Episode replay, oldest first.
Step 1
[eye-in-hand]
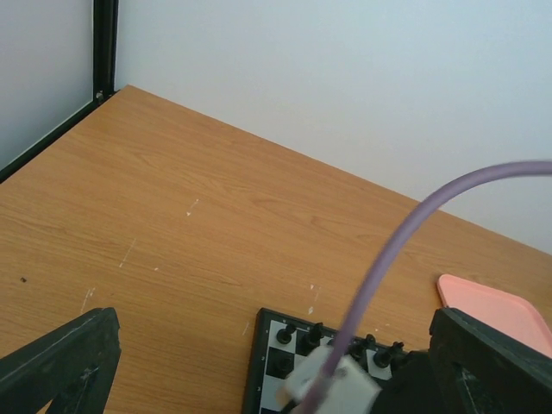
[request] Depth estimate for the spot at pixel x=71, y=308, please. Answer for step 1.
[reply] It's about 33.9 centimetres away.
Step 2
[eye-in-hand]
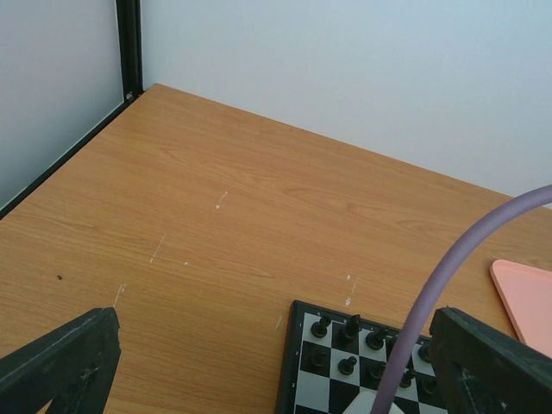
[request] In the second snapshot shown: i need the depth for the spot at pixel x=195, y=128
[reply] I'd estimate 60.3 centimetres.
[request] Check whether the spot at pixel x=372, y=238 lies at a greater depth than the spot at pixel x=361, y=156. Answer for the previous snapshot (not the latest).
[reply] No.
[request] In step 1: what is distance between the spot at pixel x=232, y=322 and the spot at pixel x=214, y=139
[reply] My estimate is 37.0 centimetres.
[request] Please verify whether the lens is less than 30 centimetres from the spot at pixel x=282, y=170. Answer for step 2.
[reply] No.
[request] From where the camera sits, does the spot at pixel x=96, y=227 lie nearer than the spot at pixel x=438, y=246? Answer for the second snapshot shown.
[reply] Yes.
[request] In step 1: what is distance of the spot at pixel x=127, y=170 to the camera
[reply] That's 50.4 centimetres.
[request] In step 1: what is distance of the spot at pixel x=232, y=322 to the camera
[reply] I'd say 39.4 centimetres.
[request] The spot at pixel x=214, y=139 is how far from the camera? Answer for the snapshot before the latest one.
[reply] The depth is 64.6 centimetres.
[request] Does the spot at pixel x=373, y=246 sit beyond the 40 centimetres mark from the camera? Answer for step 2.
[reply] Yes.
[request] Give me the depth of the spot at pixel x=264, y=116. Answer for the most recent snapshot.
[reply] About 69.1 centimetres from the camera.
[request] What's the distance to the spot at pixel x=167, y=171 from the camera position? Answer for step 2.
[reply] Somewhere near 50.7 centimetres.
